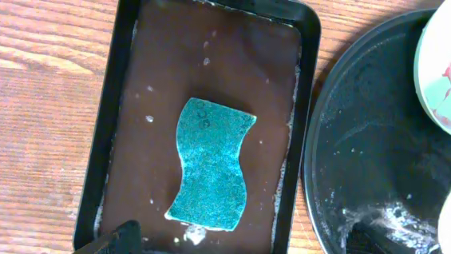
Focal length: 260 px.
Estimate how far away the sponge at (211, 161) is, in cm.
26.4
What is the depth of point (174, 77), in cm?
26.1
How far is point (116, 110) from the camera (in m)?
0.248
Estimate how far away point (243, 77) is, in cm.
27.2
